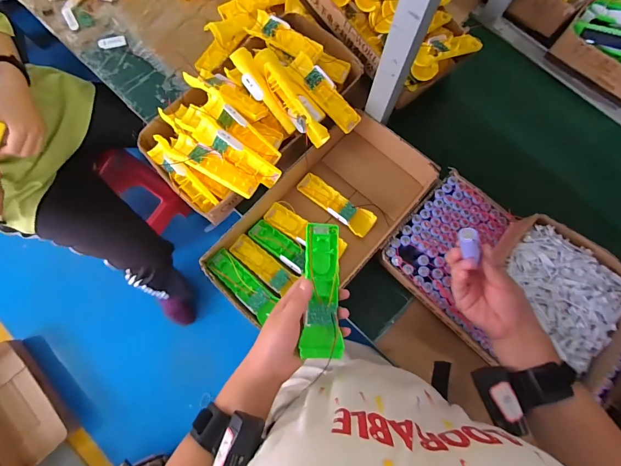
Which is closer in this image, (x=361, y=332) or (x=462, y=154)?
(x=361, y=332)

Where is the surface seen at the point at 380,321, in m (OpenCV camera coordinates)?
(0.129, 0.163, 0.632)

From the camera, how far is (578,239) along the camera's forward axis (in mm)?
534

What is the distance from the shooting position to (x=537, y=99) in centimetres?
84.0

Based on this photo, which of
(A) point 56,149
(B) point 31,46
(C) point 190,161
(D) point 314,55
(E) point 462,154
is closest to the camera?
(C) point 190,161

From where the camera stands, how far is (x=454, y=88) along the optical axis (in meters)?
0.94

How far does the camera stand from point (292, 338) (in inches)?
15.11

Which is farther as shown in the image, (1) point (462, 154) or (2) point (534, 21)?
(1) point (462, 154)

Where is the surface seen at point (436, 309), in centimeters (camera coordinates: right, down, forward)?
(21.0, 12.7, 56.7)

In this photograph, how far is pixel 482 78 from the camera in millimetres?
883

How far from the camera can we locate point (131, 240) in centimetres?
89.6

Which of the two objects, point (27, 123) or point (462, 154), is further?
point (462, 154)

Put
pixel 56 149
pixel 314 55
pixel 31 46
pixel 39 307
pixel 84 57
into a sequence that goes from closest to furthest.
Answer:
pixel 314 55 → pixel 84 57 → pixel 56 149 → pixel 39 307 → pixel 31 46

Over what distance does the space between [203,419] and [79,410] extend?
1197 mm

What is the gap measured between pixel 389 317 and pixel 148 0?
87.8 centimetres

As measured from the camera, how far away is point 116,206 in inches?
35.03

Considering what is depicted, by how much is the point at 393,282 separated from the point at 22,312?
1444mm

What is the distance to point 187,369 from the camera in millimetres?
1435

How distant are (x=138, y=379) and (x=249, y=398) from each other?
124.6 cm

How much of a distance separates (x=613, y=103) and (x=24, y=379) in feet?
6.51

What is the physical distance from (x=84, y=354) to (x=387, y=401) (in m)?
1.39

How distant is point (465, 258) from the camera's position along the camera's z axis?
378 millimetres

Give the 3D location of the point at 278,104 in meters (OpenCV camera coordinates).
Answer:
(-0.058, -0.233, 0.616)
